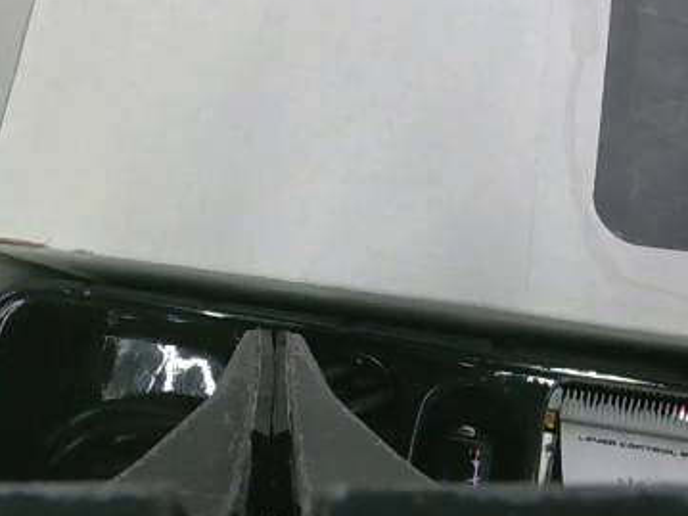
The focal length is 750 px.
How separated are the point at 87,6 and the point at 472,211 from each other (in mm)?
108

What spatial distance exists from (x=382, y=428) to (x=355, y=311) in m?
0.027

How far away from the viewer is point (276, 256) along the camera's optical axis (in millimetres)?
166

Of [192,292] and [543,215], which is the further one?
[192,292]

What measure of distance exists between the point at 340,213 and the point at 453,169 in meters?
0.026

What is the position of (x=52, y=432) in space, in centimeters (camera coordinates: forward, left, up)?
(17.9, 7.1, -4.3)

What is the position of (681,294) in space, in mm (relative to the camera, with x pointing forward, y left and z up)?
(156, -67, -7)

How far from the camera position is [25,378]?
0.590ft

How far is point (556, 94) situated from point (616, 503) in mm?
142

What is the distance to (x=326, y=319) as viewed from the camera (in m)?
0.174

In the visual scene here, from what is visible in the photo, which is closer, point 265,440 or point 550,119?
point 265,440

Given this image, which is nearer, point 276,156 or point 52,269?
point 276,156

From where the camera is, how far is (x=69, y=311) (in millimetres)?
178

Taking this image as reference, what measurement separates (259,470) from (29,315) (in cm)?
11.7

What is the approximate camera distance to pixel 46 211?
0.174 meters

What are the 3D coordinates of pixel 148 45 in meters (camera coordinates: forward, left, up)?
(0.178, 0.048, 0.052)

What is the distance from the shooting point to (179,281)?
0.178 m

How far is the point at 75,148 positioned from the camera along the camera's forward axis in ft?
0.577

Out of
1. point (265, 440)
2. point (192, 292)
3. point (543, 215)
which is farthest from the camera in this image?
point (192, 292)

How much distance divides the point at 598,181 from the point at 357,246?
0.172ft

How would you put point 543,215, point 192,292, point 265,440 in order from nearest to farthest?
point 265,440 < point 543,215 < point 192,292

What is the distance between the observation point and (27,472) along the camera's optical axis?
7.06 inches

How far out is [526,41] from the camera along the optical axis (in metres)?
0.168
